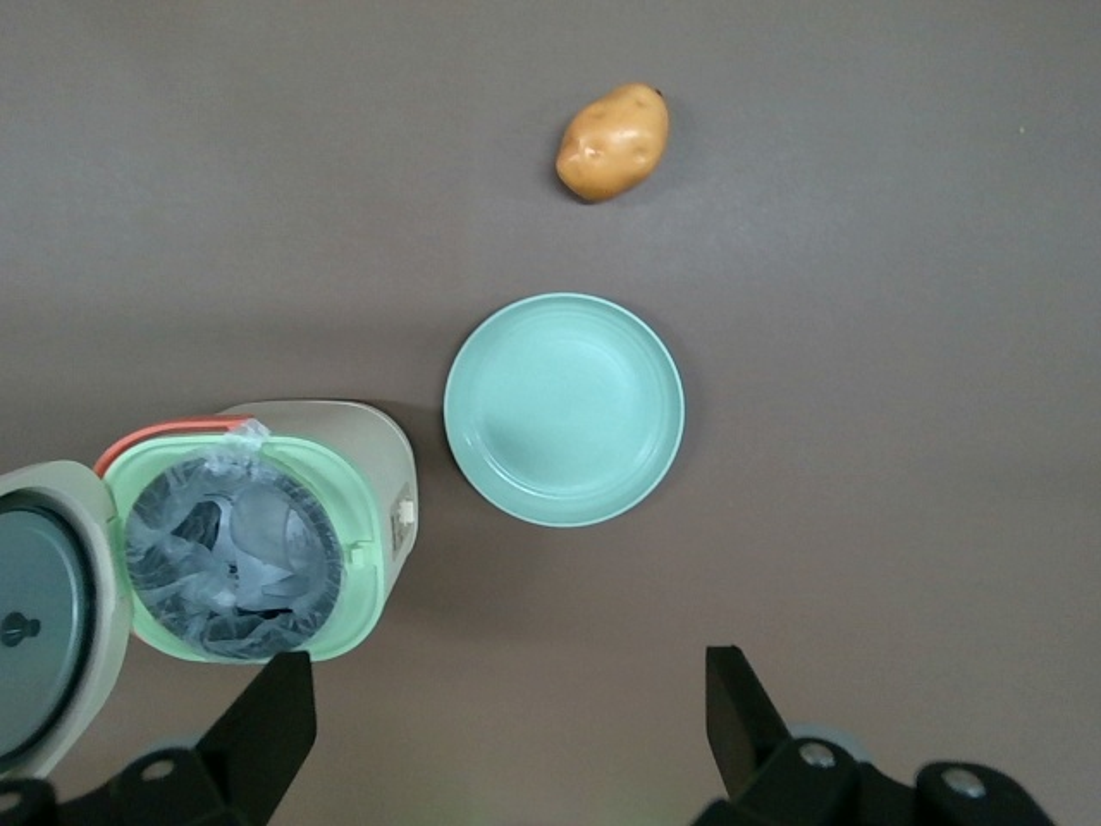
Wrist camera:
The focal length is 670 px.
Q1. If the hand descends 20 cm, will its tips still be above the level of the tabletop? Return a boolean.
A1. true

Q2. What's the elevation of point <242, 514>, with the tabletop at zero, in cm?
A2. 16.8 cm

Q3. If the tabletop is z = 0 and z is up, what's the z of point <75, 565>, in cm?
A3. 20.0 cm

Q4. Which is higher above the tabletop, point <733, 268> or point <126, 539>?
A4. point <126, 539>

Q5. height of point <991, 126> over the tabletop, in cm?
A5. 0.0 cm

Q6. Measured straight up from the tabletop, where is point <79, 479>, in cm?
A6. 18.8 cm

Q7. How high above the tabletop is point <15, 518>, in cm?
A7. 22.1 cm

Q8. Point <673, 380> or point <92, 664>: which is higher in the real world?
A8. point <92, 664>

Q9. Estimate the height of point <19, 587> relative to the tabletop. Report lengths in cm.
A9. 22.9 cm

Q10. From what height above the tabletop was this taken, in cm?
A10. 56.2 cm

